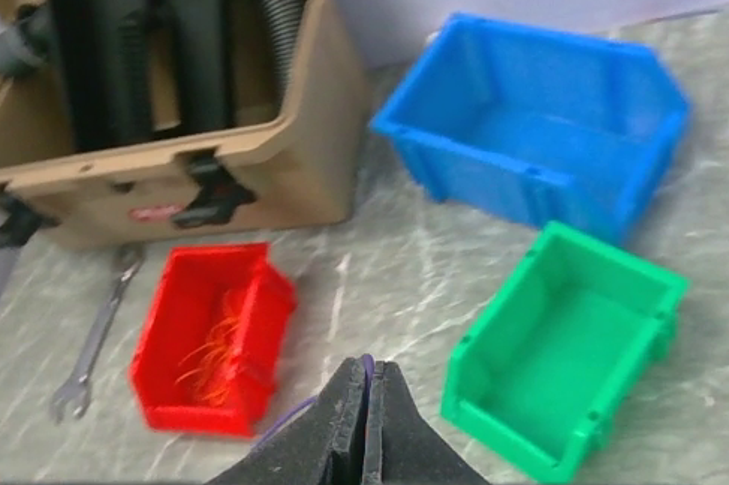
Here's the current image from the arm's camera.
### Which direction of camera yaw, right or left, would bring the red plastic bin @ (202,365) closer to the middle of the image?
Left.

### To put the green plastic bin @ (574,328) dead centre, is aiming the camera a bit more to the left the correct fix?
No.

